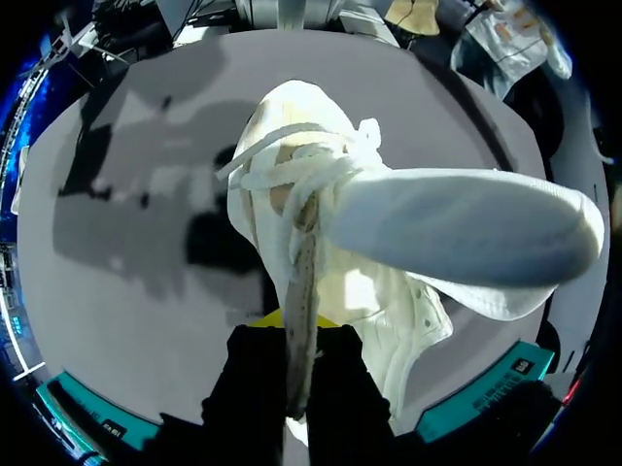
The distance from the camera to pixel (154, 350) is 16.1 centimetres.
Between pixel (171, 326) and pixel (288, 352), the distance is 17.4 centimetres.
Of pixel (381, 316) and pixel (445, 141), the lower depth value goes to pixel (381, 316).
Looking through the camera, pixel (410, 122) is about 20.3 centimetres away.
